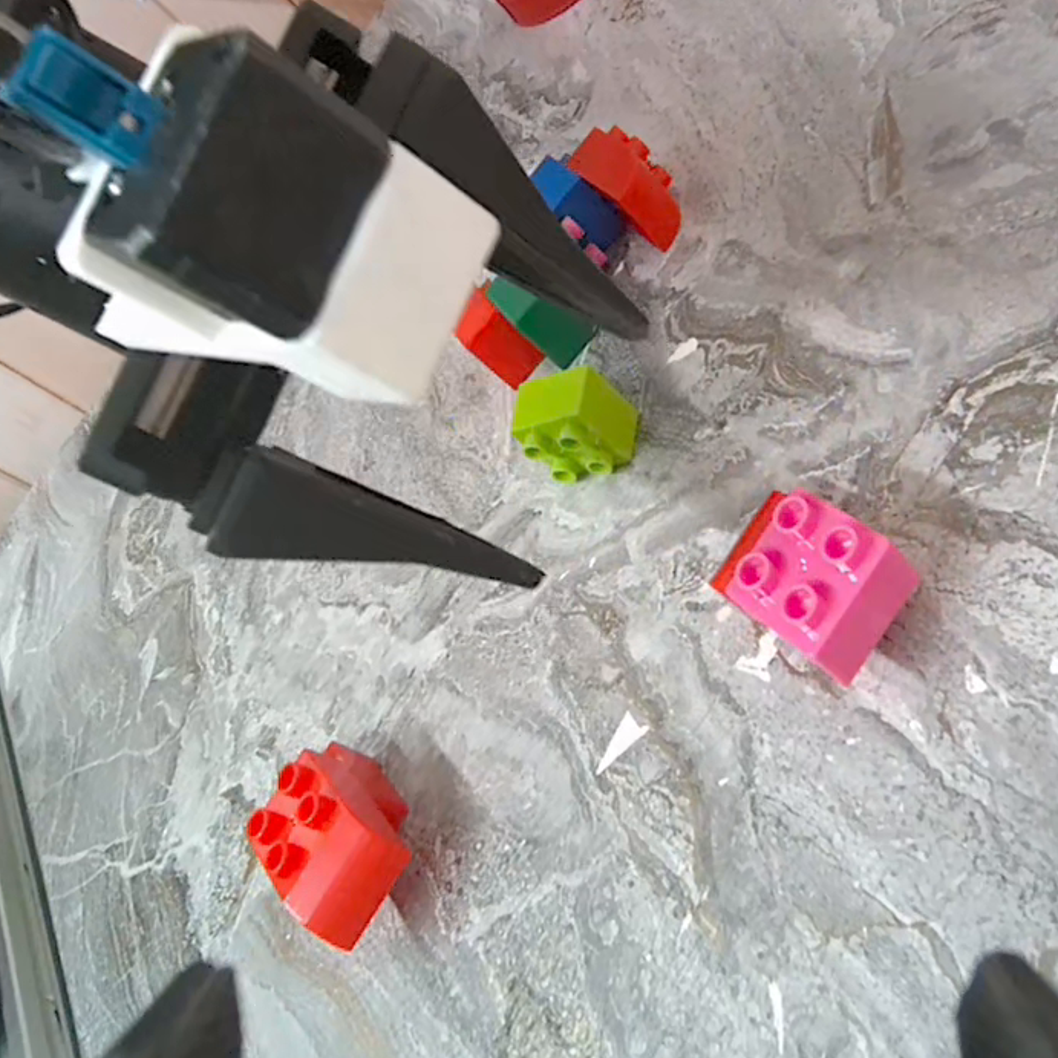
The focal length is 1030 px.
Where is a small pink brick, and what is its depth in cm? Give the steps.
Position in the image: (813, 577)
Edges: (744, 531), (889, 628)
Size in pixels = √((889 - 744)² + (628 - 531)²) = 174 px
Actual size ≈ 4.4 cm
Depth = focal length × actual size / size in pixels = 1030 × 4.4 / 174 = 26.0 cm
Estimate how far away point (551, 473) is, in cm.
38.5
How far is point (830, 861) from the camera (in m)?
0.252
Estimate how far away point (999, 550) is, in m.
0.264
